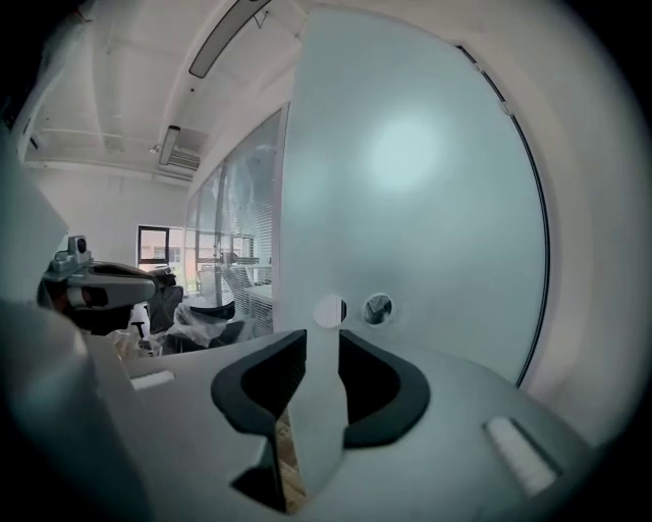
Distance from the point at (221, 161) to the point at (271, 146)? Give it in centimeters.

approx 111.7 centimeters

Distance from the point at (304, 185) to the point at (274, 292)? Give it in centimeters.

approx 65.5 centimeters

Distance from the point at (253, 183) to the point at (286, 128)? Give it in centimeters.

approx 48.3 centimeters

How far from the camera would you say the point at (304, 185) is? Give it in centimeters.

80.3 centimeters, roughly.

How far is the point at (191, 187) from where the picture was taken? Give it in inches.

97.5 inches or so.

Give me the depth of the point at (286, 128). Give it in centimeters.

Roughly 89.9 centimeters.

